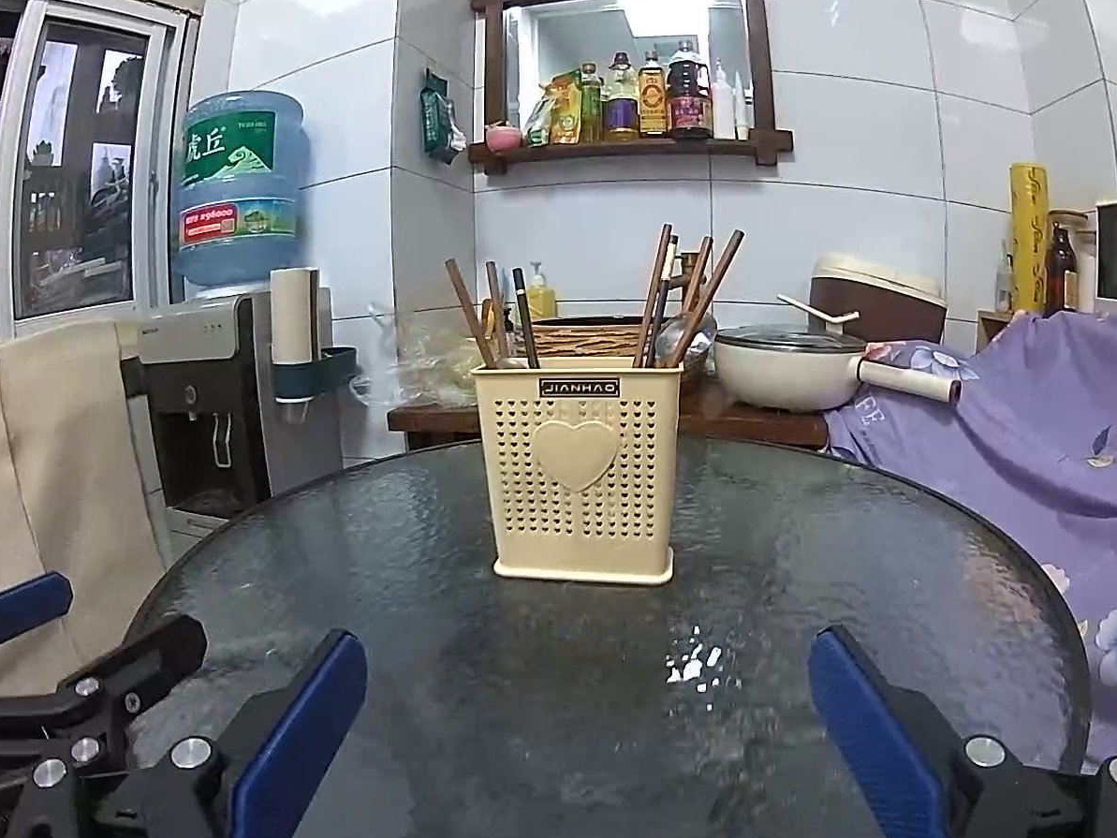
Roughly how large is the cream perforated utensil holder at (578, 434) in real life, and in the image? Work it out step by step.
Actual size ~ 13.2 cm
Edge pixels: (485, 464), (675, 473)
Size in pixels = sqrt((675 - 485)**2 + (473 - 464)**2) = 190 px
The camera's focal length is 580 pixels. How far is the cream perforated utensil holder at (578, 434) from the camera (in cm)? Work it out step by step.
Distance from the camera = focal length * actual size / size in pixels = 580 * 13.2 / 190 = 40.3 cm
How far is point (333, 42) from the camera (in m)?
0.90
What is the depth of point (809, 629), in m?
0.35
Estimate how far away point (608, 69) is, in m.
1.15
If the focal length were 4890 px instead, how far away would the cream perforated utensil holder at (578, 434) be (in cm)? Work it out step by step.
Distance from the camera = focal length * actual size / size in pixels = 4890 * 13.2 / 190 = 339.7 cm
